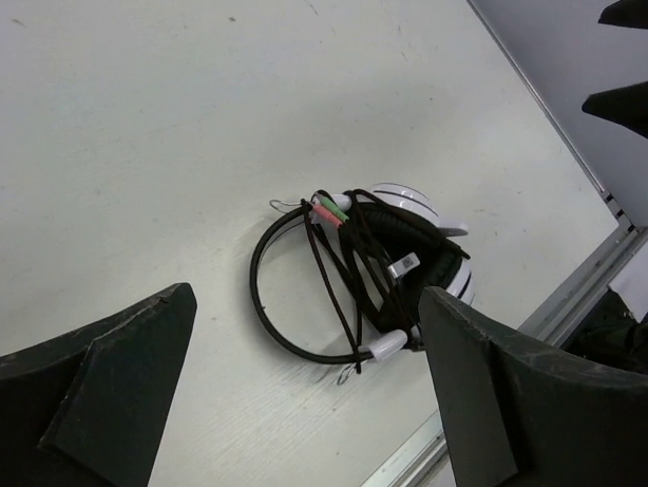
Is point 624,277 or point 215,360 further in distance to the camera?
point 624,277

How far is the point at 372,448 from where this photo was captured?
0.386 m

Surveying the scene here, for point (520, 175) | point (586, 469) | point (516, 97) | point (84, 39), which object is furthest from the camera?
point (516, 97)

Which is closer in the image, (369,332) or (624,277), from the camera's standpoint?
(369,332)

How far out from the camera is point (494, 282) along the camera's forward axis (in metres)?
0.500

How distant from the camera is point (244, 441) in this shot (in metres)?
0.347

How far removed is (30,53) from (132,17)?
0.105 meters

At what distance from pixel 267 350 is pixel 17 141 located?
0.924 ft

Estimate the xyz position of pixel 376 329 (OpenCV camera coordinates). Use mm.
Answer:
(53, 86, 419)

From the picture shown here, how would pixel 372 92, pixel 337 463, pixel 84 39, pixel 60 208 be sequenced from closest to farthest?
pixel 60 208 < pixel 337 463 < pixel 84 39 < pixel 372 92

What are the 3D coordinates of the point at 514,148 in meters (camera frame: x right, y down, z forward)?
(0.269, -0.134, 0.586)

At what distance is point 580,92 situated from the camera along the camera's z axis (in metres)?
0.646

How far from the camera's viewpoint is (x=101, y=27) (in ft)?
1.336

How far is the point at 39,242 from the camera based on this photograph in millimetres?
333

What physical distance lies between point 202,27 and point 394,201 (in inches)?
11.42

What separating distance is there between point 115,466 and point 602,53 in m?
0.758

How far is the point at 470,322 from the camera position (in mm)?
104

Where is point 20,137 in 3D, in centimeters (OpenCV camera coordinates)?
(-26.1, -9.1, 35.1)

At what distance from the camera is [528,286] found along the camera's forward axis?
0.518 meters

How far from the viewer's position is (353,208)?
37.3 cm

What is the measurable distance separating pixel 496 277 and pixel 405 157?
0.182 meters

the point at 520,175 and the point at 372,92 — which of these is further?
the point at 520,175

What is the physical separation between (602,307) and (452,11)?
18.80 inches
